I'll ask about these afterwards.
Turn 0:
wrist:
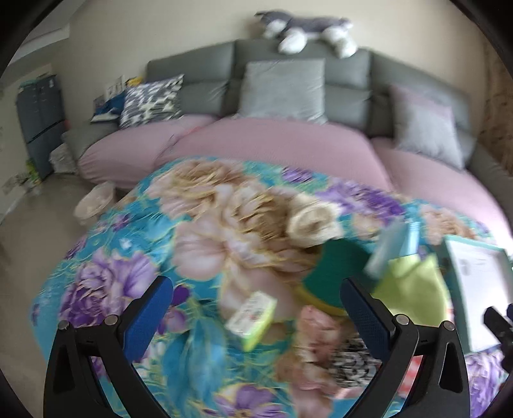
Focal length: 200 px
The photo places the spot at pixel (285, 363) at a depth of 165 mm.
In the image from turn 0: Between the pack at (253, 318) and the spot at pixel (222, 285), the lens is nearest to the pack at (253, 318).
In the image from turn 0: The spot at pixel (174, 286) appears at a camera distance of 230 mm.
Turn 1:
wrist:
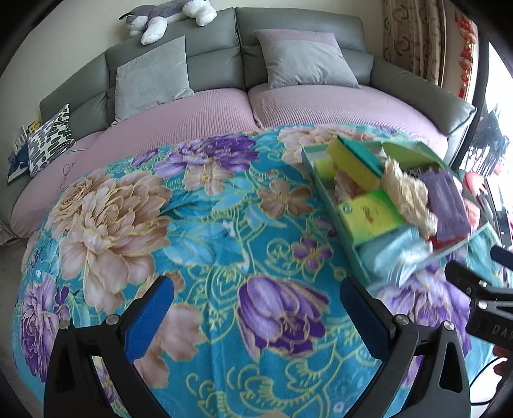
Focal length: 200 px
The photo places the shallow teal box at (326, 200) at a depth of 231 mm.
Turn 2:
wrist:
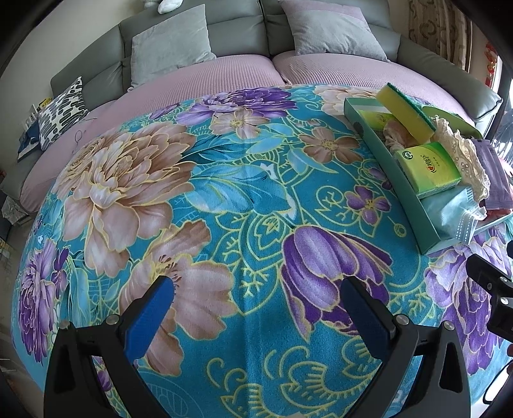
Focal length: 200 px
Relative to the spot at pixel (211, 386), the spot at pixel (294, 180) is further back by 86 mm.
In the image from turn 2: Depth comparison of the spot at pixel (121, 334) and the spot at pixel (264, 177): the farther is the spot at pixel (264, 177).
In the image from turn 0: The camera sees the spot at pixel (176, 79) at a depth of 935 mm.
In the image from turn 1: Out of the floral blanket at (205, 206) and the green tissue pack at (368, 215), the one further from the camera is the floral blanket.
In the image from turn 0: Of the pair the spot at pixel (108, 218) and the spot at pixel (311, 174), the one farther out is the spot at pixel (311, 174).
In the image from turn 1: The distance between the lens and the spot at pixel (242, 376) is 139 mm.
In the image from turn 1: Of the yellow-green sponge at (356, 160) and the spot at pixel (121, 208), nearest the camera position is the yellow-green sponge at (356, 160).
